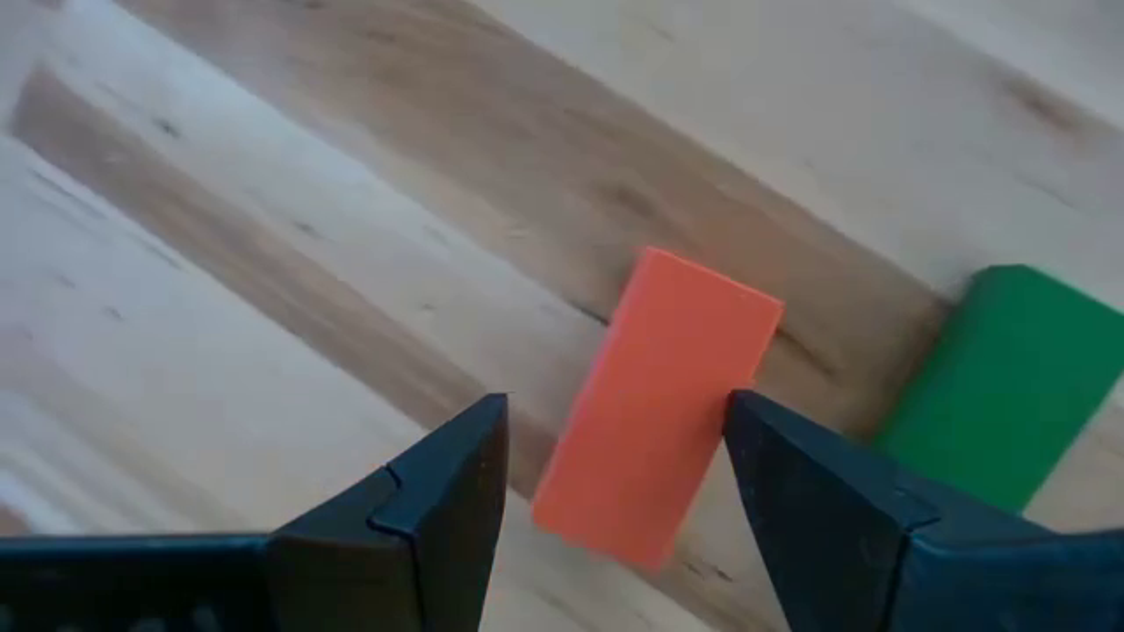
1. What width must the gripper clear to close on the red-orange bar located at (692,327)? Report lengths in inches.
1.1 inches
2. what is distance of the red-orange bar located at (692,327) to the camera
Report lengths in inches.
4.3 inches
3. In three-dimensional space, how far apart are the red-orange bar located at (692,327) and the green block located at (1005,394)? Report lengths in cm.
6.1 centimeters
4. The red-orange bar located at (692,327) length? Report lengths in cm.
6.0 centimeters
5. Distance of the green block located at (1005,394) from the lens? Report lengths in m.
0.107 meters
